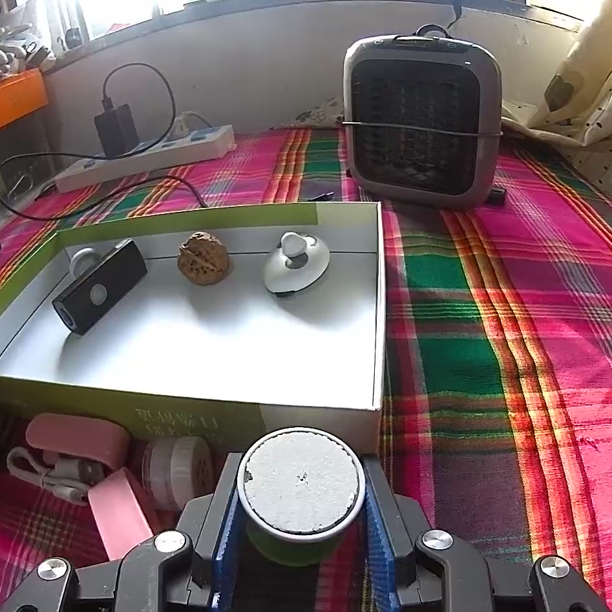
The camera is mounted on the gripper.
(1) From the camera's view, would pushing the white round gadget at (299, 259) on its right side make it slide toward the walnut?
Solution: yes
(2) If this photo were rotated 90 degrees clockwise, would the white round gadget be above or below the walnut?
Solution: below
